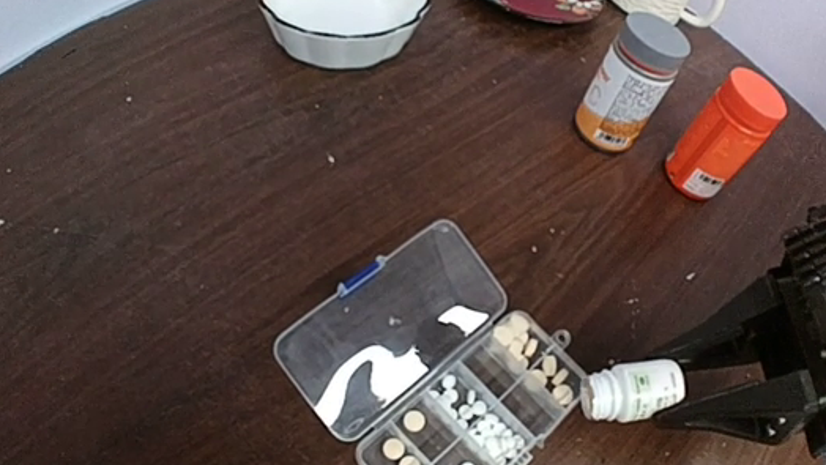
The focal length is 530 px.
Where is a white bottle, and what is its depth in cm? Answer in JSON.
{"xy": [628, 391], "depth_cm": 24.1}
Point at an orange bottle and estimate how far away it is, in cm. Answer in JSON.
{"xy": [746, 107], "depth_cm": 32.4}
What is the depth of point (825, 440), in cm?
20.5
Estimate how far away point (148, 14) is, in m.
0.392
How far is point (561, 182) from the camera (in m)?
0.388
